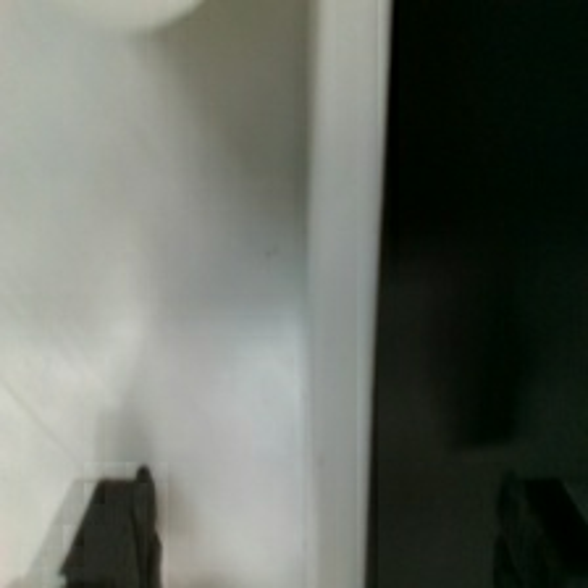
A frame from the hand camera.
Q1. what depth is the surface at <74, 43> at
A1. roughly 6.9 centimetres

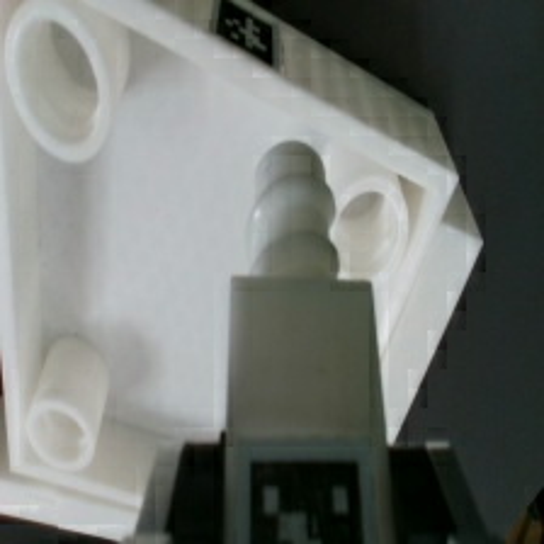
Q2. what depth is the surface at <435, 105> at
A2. roughly 16.5 centimetres

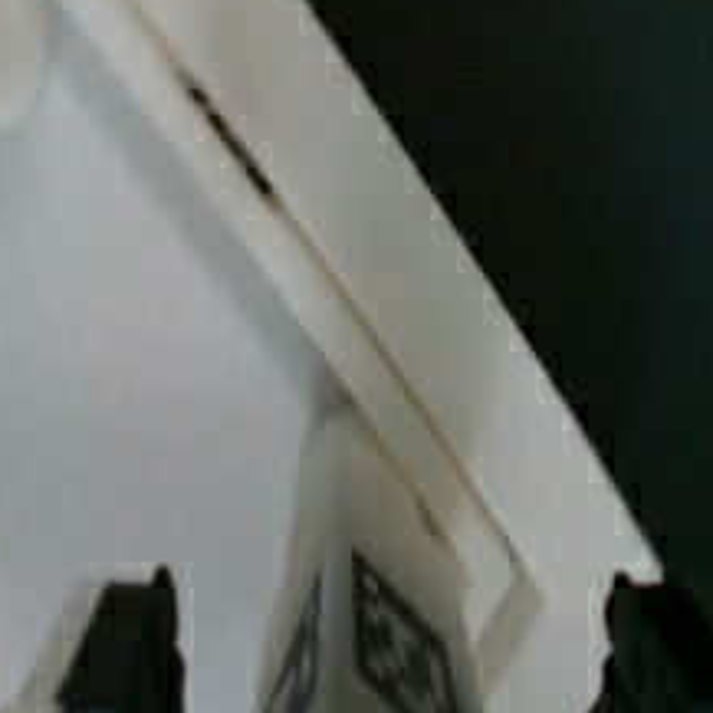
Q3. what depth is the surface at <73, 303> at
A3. roughly 13.5 centimetres

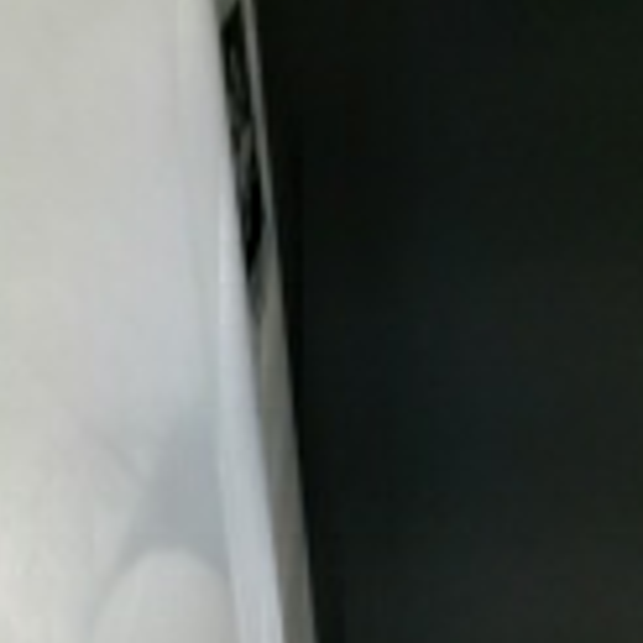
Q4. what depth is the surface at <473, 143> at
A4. roughly 13.5 centimetres

